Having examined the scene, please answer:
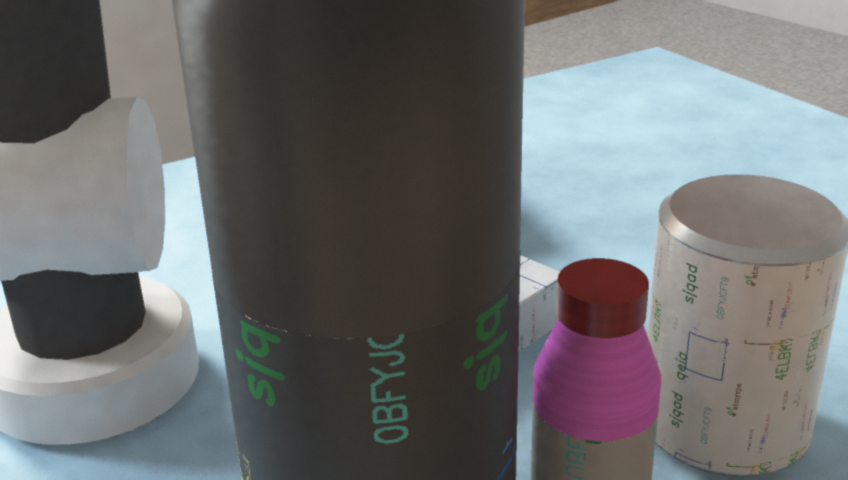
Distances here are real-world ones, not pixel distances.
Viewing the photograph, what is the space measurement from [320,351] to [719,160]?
51.8 centimetres

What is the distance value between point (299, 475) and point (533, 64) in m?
3.424

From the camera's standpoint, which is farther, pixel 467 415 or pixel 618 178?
pixel 618 178

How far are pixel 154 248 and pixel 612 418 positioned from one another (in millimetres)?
228

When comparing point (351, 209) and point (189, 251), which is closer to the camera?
point (351, 209)

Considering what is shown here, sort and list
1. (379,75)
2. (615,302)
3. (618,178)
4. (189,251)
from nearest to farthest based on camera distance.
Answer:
(379,75)
(615,302)
(189,251)
(618,178)

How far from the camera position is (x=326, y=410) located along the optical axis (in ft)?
0.878

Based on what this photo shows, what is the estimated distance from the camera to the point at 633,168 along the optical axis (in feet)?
2.317

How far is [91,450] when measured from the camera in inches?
18.09

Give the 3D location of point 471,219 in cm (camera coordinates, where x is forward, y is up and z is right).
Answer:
(25.2, 0.5, 1.2)

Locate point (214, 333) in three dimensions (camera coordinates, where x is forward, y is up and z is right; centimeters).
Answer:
(54.0, -4.9, -11.1)

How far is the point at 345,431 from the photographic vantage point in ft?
0.886

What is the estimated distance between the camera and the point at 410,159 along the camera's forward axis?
0.771 feet

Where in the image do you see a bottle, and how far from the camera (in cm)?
[596, 378], 33.7 cm

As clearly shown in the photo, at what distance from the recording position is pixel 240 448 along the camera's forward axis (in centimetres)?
30.4

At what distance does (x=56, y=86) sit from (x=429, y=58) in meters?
0.247

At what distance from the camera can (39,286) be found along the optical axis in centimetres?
44.3

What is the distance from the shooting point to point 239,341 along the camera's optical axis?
0.899ft
